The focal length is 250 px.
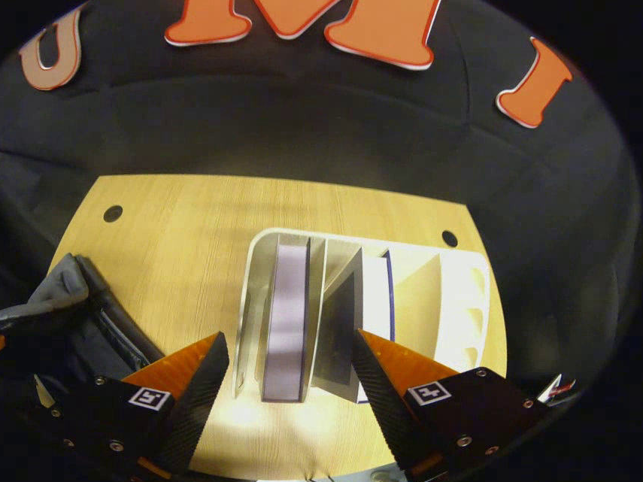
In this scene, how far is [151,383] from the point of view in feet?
0.22

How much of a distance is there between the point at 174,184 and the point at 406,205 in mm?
603

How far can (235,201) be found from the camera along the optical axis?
50.9 cm

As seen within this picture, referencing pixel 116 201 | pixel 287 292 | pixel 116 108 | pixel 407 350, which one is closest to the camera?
pixel 407 350

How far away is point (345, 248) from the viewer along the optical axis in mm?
316

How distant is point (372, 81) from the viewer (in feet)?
0.90

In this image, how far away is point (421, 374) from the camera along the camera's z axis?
0.294 ft

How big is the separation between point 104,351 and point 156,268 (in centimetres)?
22.0

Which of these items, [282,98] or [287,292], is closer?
[287,292]

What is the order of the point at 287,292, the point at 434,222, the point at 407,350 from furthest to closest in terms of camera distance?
the point at 434,222 > the point at 287,292 > the point at 407,350

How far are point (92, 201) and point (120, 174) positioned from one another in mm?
116

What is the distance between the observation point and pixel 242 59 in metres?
0.23

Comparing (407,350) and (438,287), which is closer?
(407,350)

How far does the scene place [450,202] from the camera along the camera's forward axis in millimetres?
650

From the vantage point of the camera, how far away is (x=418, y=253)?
1.065 ft

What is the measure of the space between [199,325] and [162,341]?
0.266ft

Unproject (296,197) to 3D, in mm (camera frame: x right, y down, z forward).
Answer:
(-56, -115, 550)

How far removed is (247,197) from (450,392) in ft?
1.77

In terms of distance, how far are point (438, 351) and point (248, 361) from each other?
29.3 centimetres

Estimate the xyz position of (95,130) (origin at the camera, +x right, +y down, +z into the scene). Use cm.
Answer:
(-43.4, -25.8, 26.6)

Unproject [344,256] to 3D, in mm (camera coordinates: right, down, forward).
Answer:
(32, 23, 329)

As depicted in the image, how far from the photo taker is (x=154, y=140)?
0.36 m

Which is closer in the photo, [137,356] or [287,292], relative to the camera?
[287,292]
